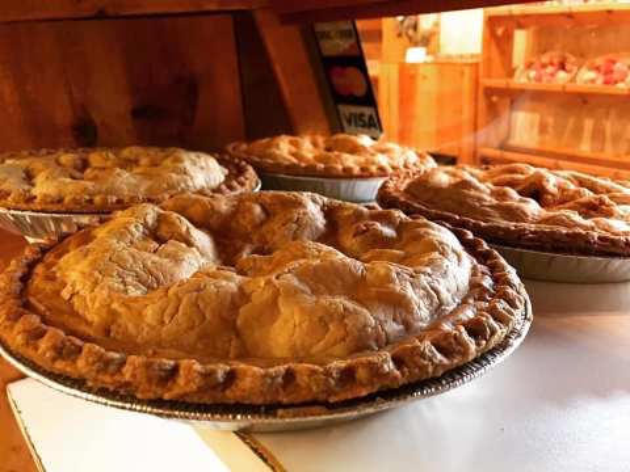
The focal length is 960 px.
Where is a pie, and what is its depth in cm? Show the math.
Position in the image: (330, 155)
Edge pixels: (227, 150), (435, 163)
Span in pixels = √((435 − 227)² + (163 − 150)²) = 208 px
Real span ≈ 25.1 cm
Depth = focal length × real span / span in pixels = 960 × 25.1 / 208 = 115.8 cm
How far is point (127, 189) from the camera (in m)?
1.013
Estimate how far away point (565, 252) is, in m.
0.897
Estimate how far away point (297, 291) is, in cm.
76.5
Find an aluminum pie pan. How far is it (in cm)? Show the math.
Position in the image: (327, 186)
Edge pixels: (260, 177), (377, 190)
Span in pixels = √((377 − 260)² + (190 − 177)²) = 118 px
Real span ≈ 13.7 cm
Depth = focal length × real span / span in pixels = 960 × 13.7 / 118 = 111.5 cm
